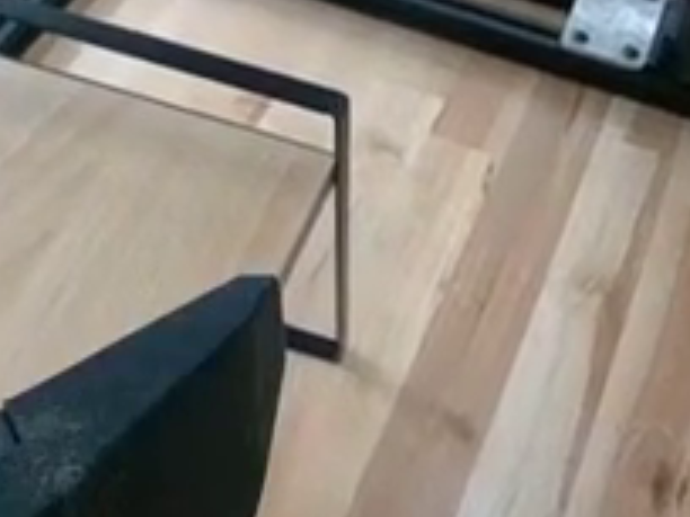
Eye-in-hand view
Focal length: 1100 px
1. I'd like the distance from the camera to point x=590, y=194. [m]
Around 0.584 m.
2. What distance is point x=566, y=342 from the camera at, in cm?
Around 53.2 cm.
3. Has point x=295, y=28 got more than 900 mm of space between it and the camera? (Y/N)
N.
